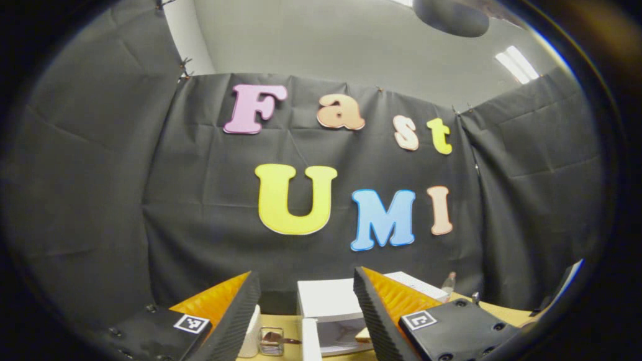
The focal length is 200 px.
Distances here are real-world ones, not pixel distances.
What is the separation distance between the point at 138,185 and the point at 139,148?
174mm

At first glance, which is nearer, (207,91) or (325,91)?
(207,91)

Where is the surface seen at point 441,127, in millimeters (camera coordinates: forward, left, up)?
(1180, -861, 427)

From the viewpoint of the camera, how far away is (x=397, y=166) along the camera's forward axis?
1004 mm

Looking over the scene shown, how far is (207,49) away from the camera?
1.626m

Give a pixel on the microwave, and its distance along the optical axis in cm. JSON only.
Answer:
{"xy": [328, 297], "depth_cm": 50.0}

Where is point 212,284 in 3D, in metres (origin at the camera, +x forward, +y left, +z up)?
(0.606, 0.425, -0.479)

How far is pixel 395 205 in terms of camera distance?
95.1 cm

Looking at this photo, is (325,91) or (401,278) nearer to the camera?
(401,278)

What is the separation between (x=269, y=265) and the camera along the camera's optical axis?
704mm

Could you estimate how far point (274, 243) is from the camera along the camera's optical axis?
74.2 centimetres

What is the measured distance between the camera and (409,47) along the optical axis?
1.635 metres

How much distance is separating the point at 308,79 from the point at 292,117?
13.58 inches

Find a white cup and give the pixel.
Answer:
(250, 334)

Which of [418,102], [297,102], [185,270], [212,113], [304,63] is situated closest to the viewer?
[185,270]

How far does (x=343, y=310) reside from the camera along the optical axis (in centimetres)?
41.0

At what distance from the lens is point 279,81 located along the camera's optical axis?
990 mm

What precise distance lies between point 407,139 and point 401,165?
20.3 cm

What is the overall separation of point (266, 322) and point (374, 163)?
971 mm
